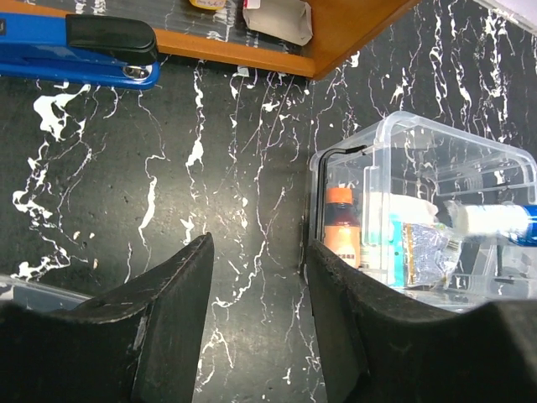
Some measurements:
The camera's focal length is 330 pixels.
Q1. how much further forward from fingertips to the blue stapler
Reply in plain English.
A1. Along where the gripper points, the separation between its tips and the blue stapler is 7 inches.

Q2. What is the distance between the camera and the brown bottle? Reply in plain English.
A2. The camera is separated from the brown bottle by 13 inches.

